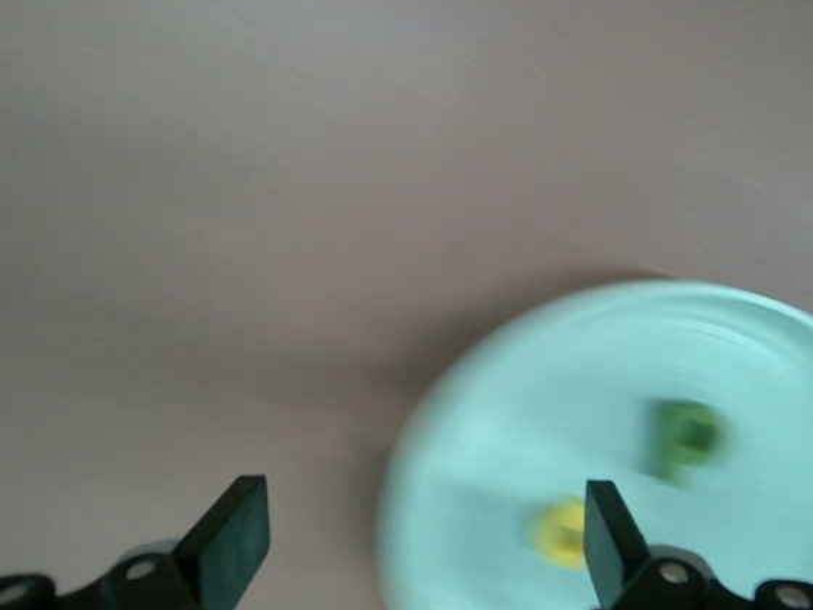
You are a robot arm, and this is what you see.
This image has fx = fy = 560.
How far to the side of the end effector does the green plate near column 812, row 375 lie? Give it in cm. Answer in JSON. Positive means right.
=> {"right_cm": 14}
